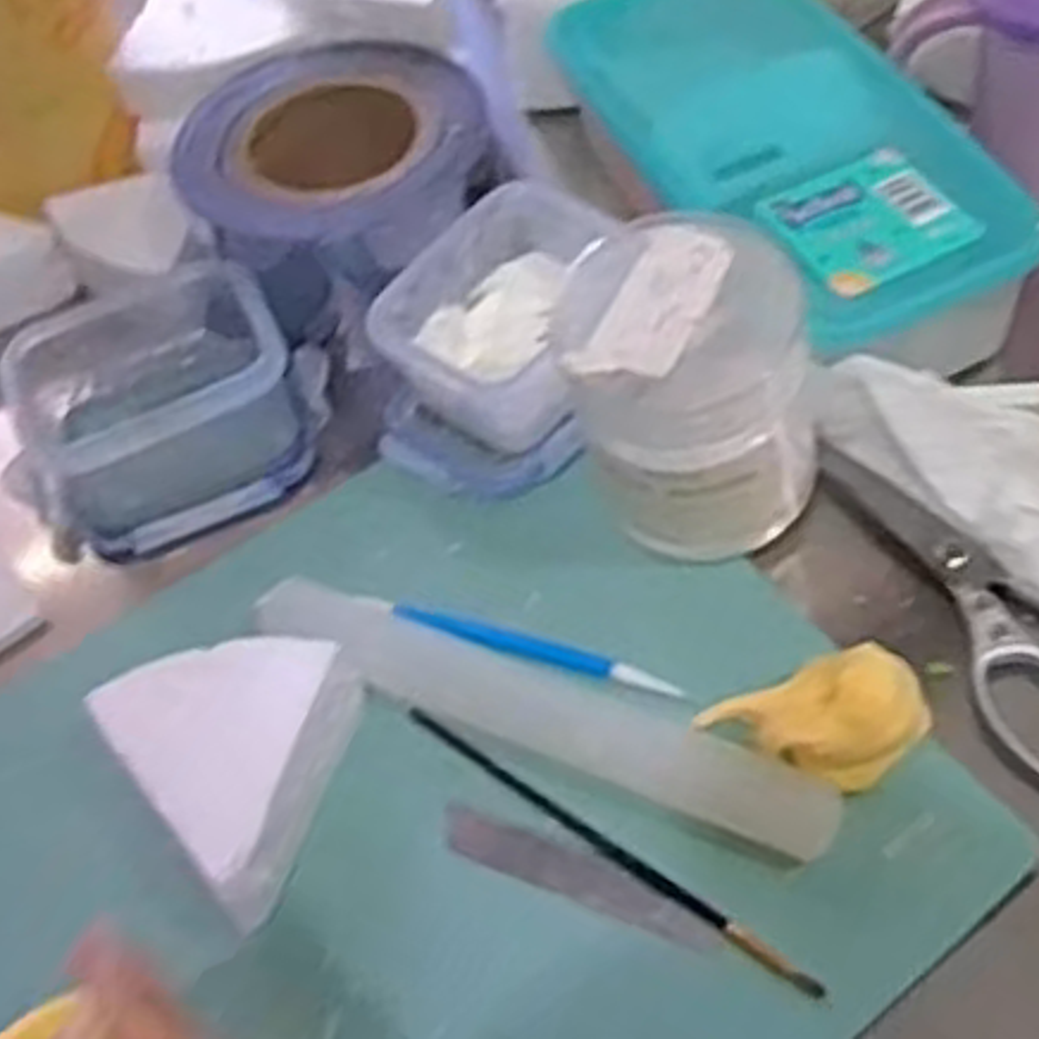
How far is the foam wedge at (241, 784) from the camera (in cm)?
47.7
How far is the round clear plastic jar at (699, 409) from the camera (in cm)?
52.8
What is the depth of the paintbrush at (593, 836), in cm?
47.2
